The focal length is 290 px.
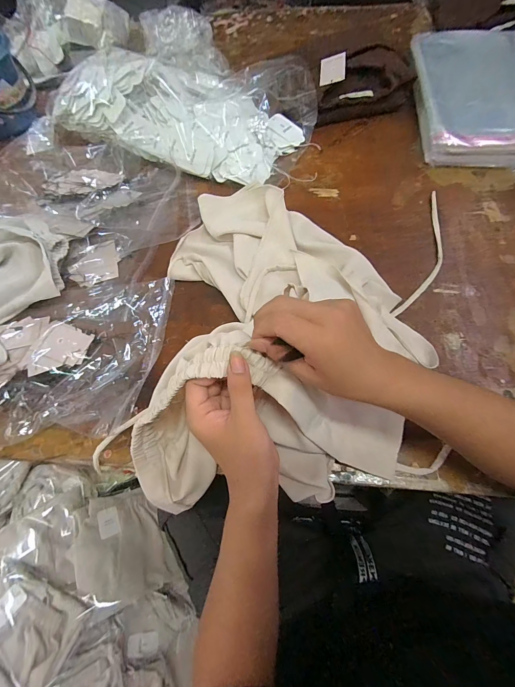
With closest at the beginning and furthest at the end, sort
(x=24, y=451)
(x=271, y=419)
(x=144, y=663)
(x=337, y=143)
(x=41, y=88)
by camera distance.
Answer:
(x=271, y=419) → (x=24, y=451) → (x=337, y=143) → (x=144, y=663) → (x=41, y=88)

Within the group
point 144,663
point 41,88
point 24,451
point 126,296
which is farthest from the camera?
point 41,88

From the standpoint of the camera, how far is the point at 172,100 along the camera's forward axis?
0.588 meters

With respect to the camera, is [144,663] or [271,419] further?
[144,663]

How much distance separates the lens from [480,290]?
0.434 m

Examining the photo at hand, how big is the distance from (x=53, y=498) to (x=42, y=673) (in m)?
0.363

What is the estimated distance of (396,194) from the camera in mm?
521

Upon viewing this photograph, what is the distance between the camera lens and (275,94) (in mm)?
569

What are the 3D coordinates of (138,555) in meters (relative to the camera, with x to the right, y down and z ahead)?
(-0.316, 0.561, 0.775)

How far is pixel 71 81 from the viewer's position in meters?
0.580

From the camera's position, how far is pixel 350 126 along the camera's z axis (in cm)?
60.5

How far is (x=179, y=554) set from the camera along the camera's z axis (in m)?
0.461

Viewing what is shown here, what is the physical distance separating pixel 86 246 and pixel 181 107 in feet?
1.152

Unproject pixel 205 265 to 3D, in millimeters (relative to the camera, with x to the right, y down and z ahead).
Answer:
(-84, -126, 470)

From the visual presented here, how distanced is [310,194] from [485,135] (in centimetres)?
30.3

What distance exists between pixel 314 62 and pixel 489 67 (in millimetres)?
364

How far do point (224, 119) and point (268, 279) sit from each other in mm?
321

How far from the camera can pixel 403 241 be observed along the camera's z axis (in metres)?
0.485

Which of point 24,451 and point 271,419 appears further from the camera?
point 24,451

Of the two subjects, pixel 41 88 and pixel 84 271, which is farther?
pixel 41 88

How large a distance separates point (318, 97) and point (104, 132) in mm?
423

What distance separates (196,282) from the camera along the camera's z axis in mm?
465

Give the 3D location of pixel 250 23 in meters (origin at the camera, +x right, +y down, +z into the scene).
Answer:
(-0.018, -0.872, 0.800)
